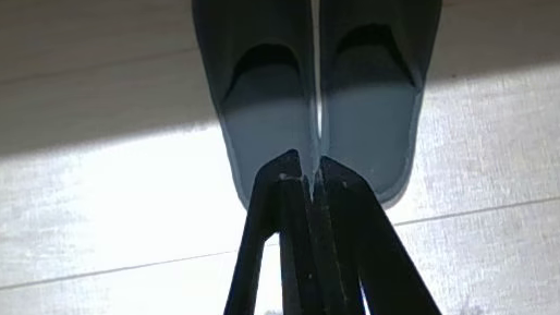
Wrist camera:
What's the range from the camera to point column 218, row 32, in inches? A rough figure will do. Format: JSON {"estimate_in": 25}
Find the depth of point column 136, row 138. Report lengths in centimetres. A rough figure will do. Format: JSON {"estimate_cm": 66}
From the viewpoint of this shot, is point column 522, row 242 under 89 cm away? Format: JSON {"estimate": true}
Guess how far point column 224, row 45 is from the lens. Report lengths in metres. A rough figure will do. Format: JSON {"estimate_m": 0.62}
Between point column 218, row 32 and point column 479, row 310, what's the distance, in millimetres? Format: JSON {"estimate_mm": 335}
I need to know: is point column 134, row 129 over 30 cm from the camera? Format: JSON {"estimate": true}
